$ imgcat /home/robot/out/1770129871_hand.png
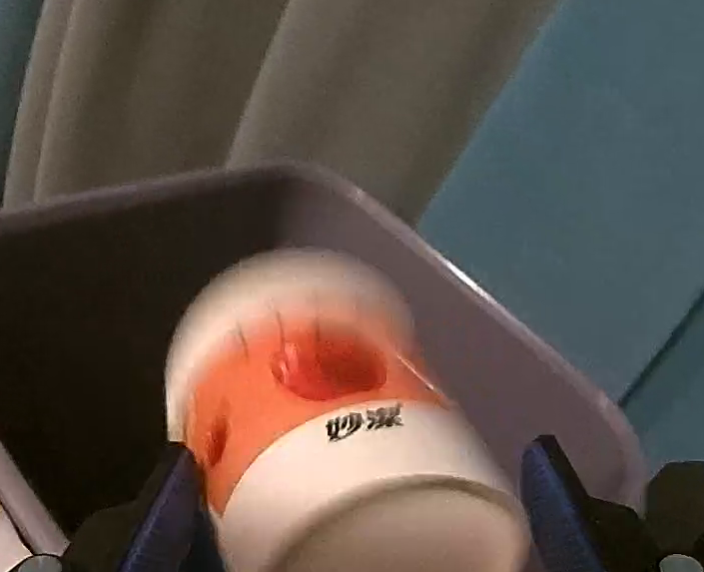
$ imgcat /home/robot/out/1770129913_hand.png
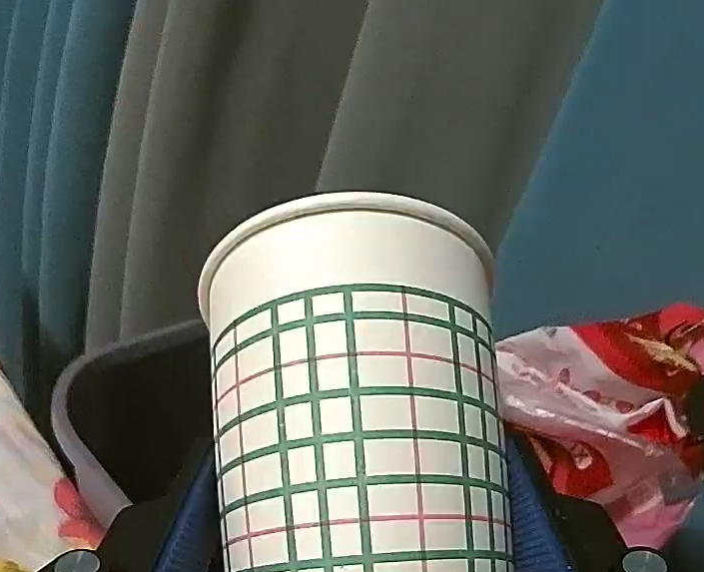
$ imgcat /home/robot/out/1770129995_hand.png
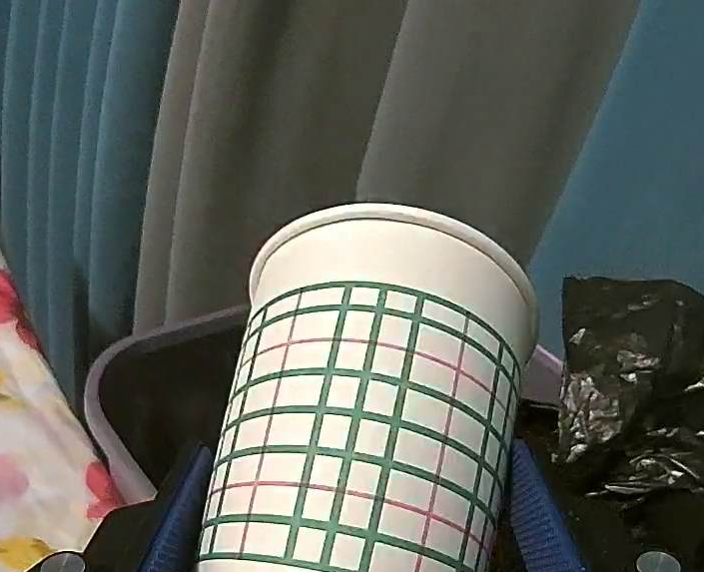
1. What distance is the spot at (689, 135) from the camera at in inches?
~9.5in
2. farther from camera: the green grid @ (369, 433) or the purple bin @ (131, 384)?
the purple bin
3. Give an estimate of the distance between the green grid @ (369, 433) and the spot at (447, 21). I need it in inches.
~10.5in
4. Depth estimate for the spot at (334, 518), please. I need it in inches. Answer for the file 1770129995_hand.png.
~3.1in
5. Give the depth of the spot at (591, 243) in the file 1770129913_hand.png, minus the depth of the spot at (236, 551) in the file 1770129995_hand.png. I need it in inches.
8.2in
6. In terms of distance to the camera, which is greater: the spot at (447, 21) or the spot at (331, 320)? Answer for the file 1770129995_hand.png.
the spot at (447, 21)
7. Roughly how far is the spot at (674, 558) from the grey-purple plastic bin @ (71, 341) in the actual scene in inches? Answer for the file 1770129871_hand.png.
~9.1in
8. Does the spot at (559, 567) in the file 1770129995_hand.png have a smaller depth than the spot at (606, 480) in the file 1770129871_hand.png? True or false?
true
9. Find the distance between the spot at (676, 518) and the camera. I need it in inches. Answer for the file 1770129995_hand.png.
~4.5in
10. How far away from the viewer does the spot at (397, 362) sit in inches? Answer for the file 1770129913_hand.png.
~3.7in
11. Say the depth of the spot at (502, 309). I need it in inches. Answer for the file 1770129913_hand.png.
~13.2in
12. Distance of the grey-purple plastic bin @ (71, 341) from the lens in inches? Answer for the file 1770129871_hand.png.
~9.2in
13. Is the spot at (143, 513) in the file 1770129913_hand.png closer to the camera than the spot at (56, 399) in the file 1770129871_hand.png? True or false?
true
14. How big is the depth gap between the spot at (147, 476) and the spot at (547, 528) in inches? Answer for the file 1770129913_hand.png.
~7.2in
